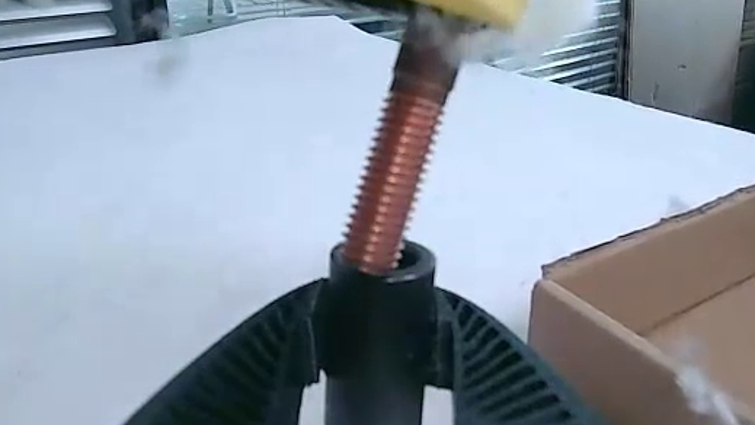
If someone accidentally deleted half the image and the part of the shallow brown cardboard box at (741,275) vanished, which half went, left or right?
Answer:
Right.
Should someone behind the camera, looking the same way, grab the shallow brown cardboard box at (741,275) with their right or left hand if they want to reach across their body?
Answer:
Left.
